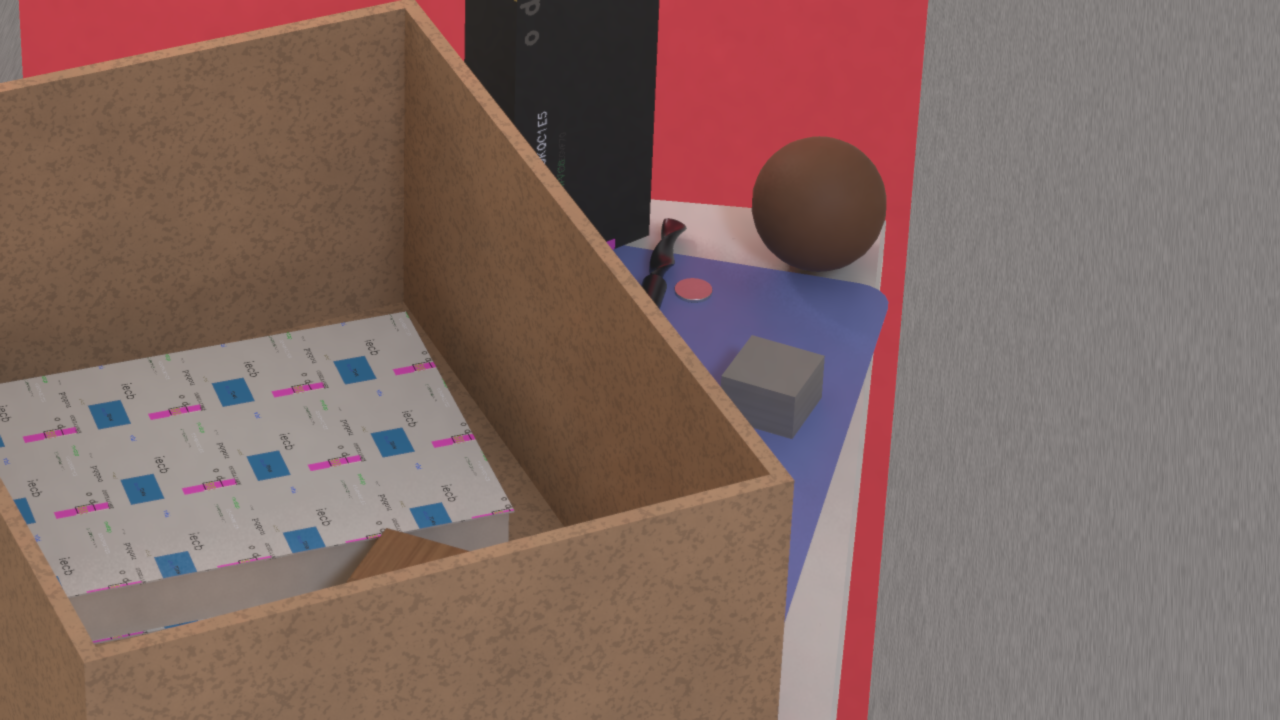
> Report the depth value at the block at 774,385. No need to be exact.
2.1 m
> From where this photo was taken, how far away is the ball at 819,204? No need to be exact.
2.2 m
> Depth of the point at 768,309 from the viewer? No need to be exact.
2.2 m
